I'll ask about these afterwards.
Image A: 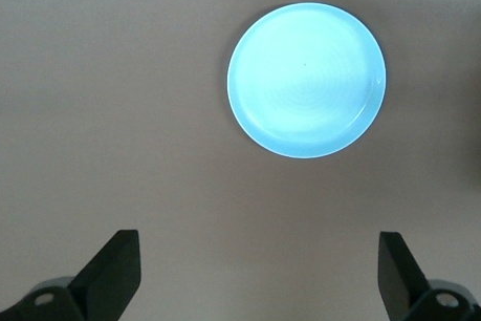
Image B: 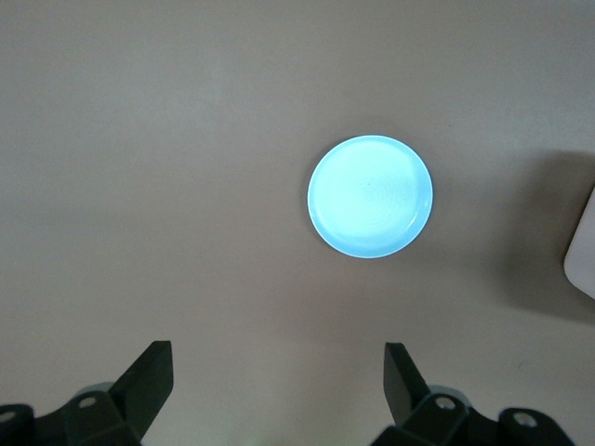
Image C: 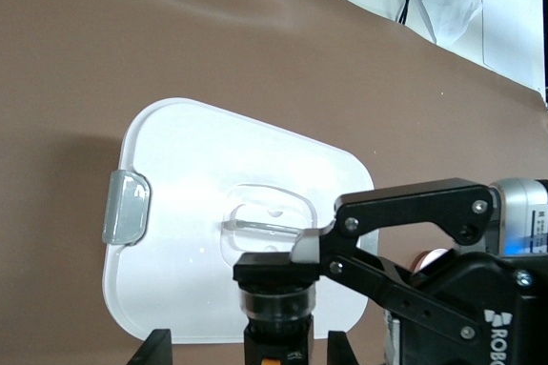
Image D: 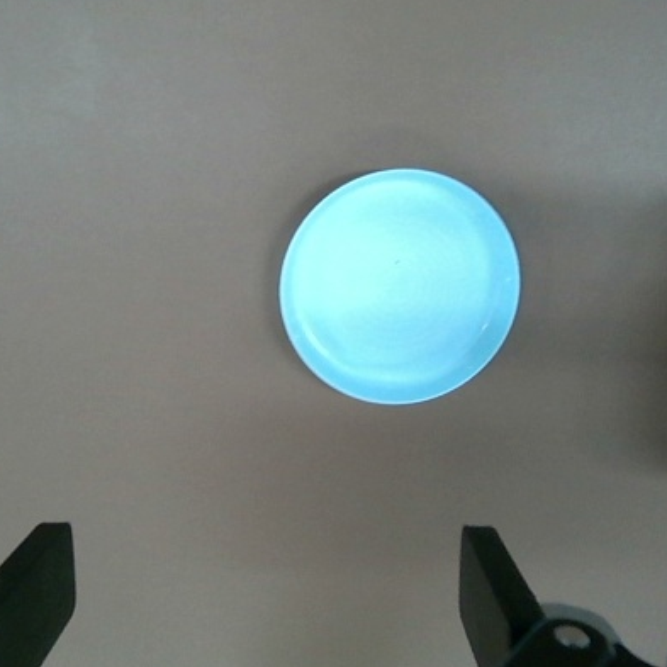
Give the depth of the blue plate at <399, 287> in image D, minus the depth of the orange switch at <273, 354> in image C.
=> 36.3 centimetres
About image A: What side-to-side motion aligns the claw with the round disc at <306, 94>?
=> Right: 3.7 centimetres
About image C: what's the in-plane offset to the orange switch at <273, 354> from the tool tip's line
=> Right: 1.1 centimetres; up: 0.5 centimetres
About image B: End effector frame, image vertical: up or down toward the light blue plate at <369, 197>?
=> Up
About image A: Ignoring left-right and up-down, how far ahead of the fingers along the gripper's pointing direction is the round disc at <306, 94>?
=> Around 33.2 centimetres
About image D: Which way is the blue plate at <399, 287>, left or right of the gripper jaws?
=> Right
